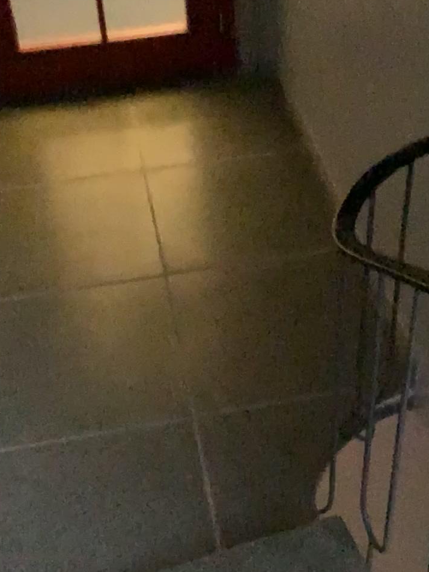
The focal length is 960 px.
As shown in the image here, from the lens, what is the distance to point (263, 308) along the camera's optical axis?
3.23 meters

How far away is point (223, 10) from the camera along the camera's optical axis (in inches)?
167

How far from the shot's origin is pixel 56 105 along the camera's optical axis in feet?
14.1

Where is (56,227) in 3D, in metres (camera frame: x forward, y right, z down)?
(3.63, -0.59, -0.22)

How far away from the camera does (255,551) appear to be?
2381mm

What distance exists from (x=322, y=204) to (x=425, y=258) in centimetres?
102

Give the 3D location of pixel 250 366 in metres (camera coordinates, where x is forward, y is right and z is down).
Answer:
(3.03, 0.11, 0.25)

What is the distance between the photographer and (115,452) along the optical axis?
2.81m

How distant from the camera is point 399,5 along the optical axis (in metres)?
2.47

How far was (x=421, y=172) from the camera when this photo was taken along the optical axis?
8.22 ft

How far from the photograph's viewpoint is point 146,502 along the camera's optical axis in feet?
8.78

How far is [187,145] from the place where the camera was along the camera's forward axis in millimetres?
4011

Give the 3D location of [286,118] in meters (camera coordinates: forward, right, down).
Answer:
(4.08, 0.30, -0.71)
